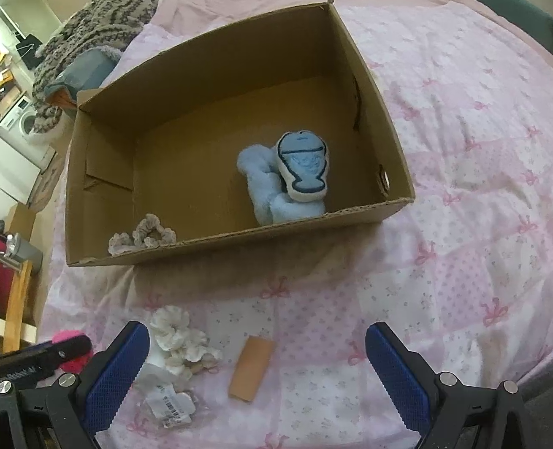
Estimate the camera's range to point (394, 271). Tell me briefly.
Point (394, 271) sits about 0.186 metres away.
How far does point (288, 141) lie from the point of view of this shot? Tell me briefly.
It's roughly 0.204 metres from the lens.
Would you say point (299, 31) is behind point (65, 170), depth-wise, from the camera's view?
No.
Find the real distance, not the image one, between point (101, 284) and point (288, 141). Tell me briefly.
Around 0.265 metres.
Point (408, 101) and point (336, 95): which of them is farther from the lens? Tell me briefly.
point (408, 101)
